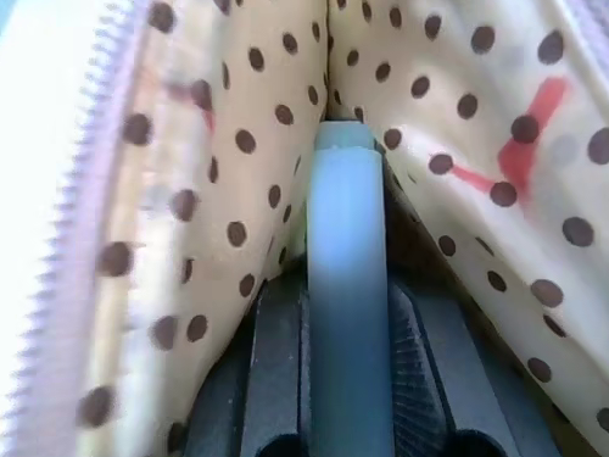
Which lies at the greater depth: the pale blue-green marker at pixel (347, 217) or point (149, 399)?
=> pale blue-green marker at pixel (347, 217)
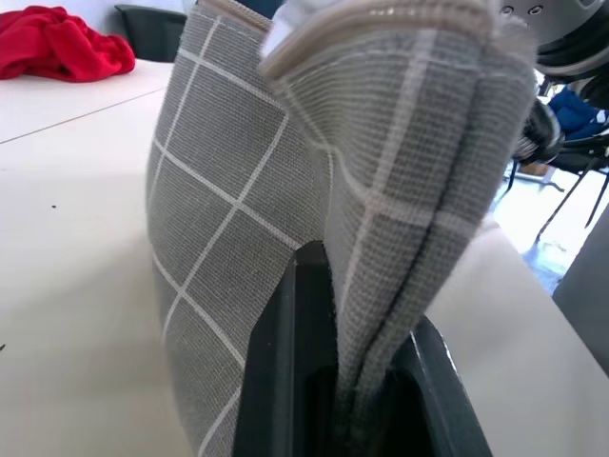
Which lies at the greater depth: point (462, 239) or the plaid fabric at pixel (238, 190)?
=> plaid fabric at pixel (238, 190)
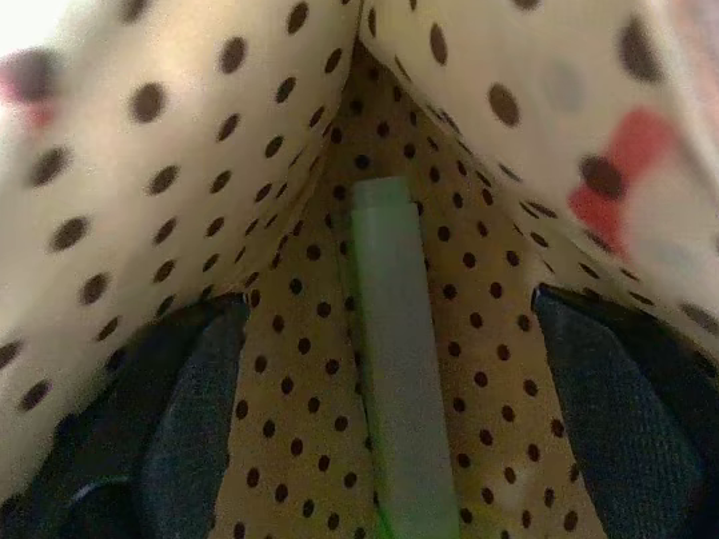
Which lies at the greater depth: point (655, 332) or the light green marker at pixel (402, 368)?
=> light green marker at pixel (402, 368)
